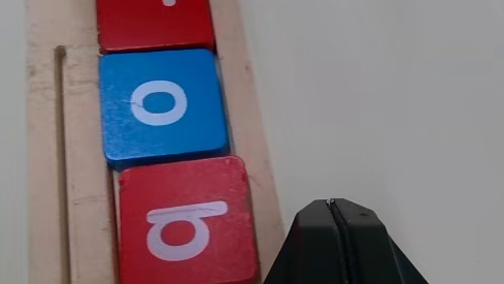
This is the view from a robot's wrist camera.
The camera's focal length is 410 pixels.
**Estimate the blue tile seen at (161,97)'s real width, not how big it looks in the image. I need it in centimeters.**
3.0 cm

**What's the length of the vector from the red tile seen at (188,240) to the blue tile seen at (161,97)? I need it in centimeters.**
3.8 cm

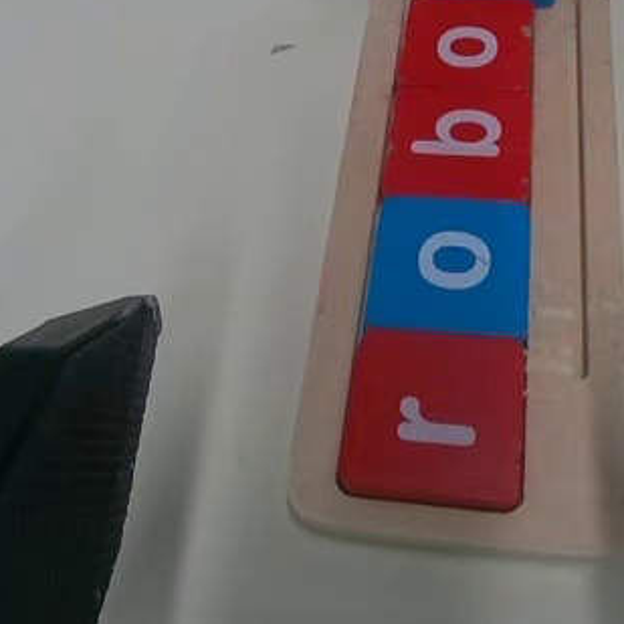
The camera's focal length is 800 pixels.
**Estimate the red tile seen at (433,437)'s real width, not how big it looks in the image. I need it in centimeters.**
3.1 cm

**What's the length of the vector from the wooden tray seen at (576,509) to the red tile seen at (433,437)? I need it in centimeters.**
2.7 cm

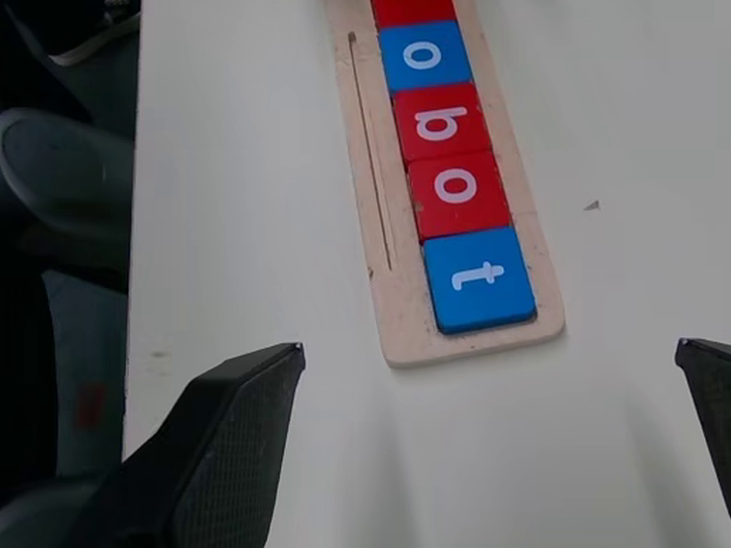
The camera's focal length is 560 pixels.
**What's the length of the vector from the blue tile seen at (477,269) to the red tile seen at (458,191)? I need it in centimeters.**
2.9 cm

